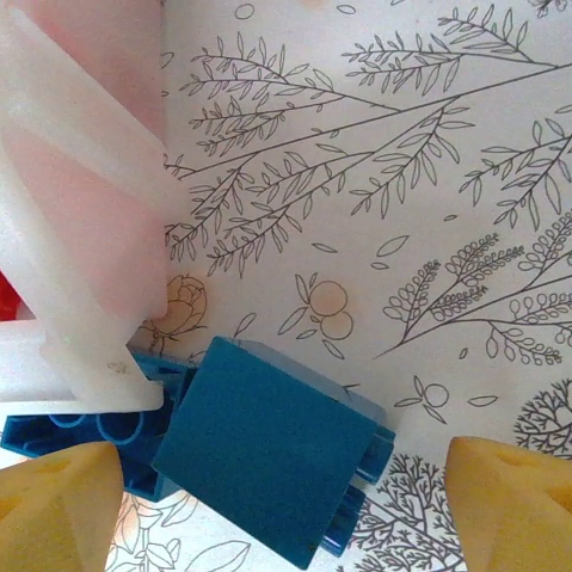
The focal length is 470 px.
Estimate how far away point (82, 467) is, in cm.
7.8
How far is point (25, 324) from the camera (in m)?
0.098
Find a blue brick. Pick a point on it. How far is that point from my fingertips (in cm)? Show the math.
Where the fingertips would meet: pixel (284, 463), depth ≈ 9.3 cm
Blue brick: pixel (268, 441), depth ≈ 9.2 cm
Forward = object depth − fingertip depth = 9.2 − 9.3 = -0.1 cm
Right of the fingertips ≈ -0.3 cm
Down from the fingertips ≈ -0.5 cm
Distance = √(forward² + right² + down²) = √((-0.1)² + (-0.3)² + (-0.5)²) = 0.6 cm
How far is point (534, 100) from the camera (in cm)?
12.1
